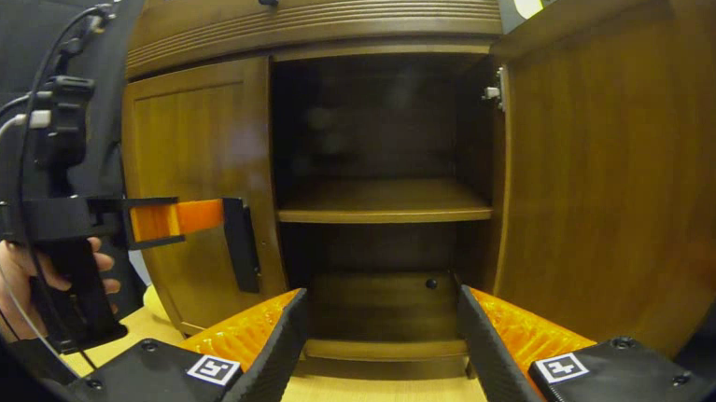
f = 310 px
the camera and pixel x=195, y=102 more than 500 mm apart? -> No.
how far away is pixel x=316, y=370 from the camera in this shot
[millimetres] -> The depth is 500 mm.
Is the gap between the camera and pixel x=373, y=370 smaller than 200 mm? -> No.
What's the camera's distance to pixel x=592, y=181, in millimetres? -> Somewhere near 144 mm.
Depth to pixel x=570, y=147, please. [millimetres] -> Depth: 164 mm.
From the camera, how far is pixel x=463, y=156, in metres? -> 0.504 m, roughly.
